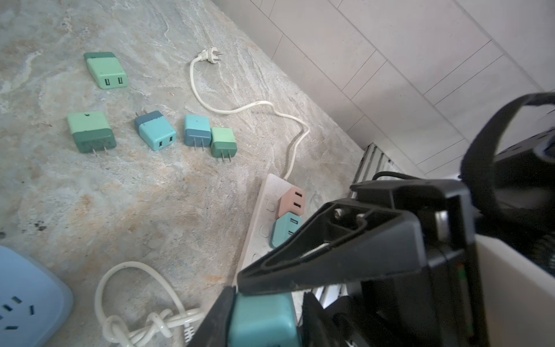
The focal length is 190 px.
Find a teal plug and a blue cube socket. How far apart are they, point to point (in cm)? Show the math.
Teal plug: at (263, 324), depth: about 6.7 cm
Blue cube socket: at (288, 224), depth: about 26.6 cm
Offset in the image plane: about 3.0 cm
Depth offset = 26.6 - 6.7 = 19.9 cm
Total distance = sqrt(offset in the image plane^2 + depth offset^2) = sqrt(3.0^2 + 19.9^2) = 20.1 cm
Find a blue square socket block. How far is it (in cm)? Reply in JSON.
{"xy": [155, 129], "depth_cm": 29.3}
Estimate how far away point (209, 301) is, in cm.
25.4
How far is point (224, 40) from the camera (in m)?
0.510
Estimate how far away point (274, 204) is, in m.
0.325
